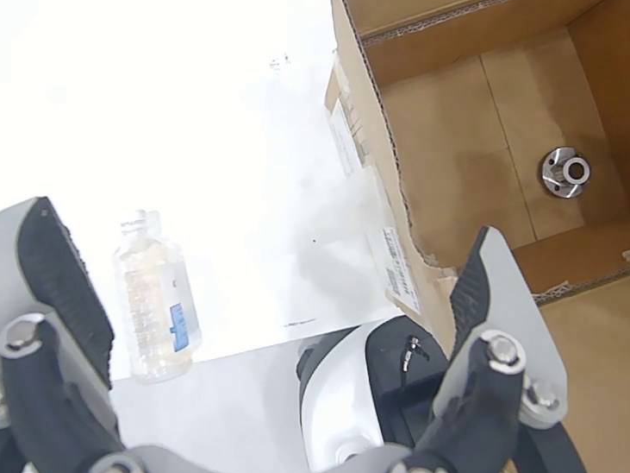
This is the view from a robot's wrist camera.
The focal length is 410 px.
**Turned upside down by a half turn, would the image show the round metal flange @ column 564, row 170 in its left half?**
Yes.

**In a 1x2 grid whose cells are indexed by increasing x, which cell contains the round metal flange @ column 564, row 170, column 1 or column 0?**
Column 1.

